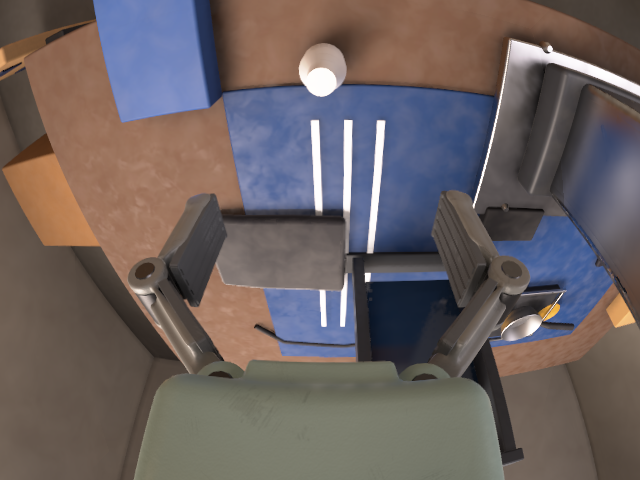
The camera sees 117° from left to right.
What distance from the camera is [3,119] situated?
1.029m

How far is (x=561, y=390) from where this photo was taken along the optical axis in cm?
224.1

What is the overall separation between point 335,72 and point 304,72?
45mm

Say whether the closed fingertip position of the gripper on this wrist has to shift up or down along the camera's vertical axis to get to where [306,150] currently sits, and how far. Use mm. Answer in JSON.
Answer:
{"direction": "up", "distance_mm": 131}

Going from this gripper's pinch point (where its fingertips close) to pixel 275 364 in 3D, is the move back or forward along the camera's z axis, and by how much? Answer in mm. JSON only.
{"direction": "back", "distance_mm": 74}

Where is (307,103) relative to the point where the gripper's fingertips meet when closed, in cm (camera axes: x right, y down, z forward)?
(-2.2, -18.9, 29.6)

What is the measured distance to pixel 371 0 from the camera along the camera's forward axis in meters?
0.331

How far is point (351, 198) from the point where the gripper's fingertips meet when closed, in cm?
41.6

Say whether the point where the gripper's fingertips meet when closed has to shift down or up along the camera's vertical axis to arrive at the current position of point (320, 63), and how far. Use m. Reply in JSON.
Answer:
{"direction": "up", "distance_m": 0.182}

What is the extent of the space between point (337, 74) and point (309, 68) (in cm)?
3.5

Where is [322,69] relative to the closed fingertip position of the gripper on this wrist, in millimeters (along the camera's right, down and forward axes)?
(-1, -164, 154)

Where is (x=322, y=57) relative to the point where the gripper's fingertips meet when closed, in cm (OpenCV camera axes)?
(-0.1, -20.0, 18.5)

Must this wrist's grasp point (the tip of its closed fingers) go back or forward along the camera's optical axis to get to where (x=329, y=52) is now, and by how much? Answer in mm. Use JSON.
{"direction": "forward", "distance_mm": 192}

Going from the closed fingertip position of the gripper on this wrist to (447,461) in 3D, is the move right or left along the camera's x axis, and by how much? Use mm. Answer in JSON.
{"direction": "right", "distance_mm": 18}

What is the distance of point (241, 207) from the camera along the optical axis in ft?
1.881

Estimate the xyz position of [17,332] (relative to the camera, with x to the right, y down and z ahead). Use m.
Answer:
(-1.809, 0.553, 1.179)

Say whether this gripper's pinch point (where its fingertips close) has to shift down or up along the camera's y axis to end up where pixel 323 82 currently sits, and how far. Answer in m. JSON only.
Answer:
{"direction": "up", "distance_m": 0.153}

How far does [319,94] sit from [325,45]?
0.361 feet

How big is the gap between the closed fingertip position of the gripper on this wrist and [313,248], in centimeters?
45.7

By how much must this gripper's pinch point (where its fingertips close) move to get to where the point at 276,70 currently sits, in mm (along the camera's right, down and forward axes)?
(-67, -234, 269)
